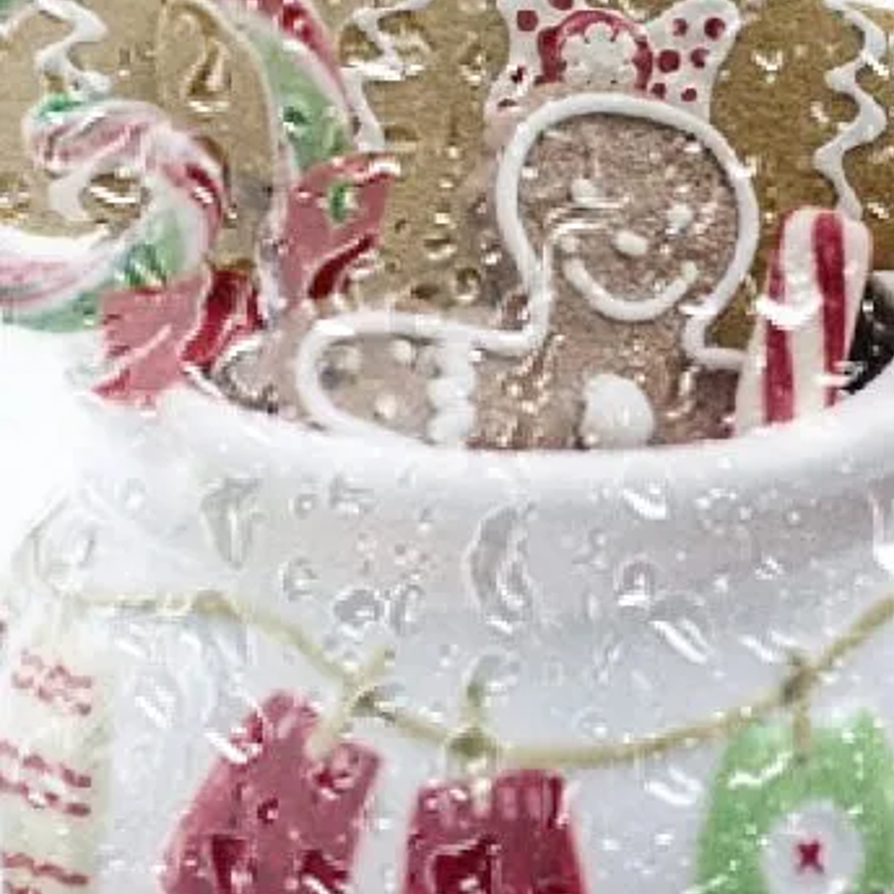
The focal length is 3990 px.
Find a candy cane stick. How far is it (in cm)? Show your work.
Pixel: (804, 318)
Endpoints: (770, 422), (838, 211)
Apparent size = √((838 - 770)² + (422 - 211)²) = 222 px
Physical size ≈ 2.3 cm
Distance from the camera = focal length · physical size / apparent size = 3990 · 2.3 / 222 = 41.3 cm
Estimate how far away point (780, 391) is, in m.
0.411
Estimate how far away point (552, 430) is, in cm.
40.9
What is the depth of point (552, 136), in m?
0.412
